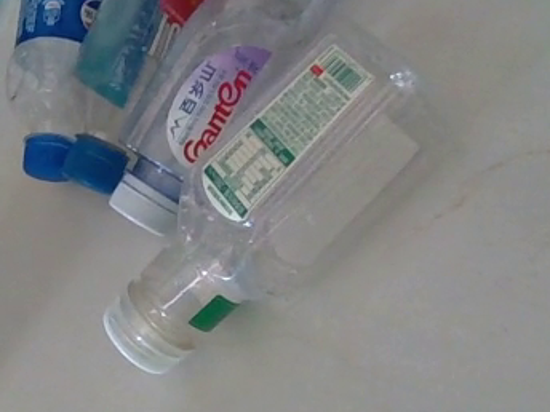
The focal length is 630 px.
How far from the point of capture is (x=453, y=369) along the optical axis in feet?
0.786

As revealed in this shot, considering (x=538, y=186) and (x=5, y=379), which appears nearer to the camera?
(x=538, y=186)

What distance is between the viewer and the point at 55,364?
332 millimetres

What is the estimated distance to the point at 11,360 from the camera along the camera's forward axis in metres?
0.348

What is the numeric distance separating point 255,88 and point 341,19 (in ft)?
0.225

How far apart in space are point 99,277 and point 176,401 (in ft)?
0.293

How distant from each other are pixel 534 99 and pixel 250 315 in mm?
151

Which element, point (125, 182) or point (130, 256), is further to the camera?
point (130, 256)

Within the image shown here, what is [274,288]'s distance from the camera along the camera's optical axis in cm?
27.8

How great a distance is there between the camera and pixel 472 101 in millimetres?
277

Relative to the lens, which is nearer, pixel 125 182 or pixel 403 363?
pixel 403 363

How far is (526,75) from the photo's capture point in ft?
0.887

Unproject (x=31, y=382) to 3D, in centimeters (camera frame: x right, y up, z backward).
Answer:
(-13.6, -9.8, -33.5)

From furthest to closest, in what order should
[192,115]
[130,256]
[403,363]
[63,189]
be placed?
[63,189] → [130,256] → [192,115] → [403,363]

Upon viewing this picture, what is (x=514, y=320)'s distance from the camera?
0.777ft

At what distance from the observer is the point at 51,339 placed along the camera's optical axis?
0.340 meters

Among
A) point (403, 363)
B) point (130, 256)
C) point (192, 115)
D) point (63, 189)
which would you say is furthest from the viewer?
point (63, 189)

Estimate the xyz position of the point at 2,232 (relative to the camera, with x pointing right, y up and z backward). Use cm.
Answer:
(-17.5, -1.7, -39.2)

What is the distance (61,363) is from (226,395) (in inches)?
4.22

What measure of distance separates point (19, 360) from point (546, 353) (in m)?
0.272

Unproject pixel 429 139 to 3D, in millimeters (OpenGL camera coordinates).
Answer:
(66, 28, -280)

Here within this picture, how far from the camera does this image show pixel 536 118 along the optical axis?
262 millimetres
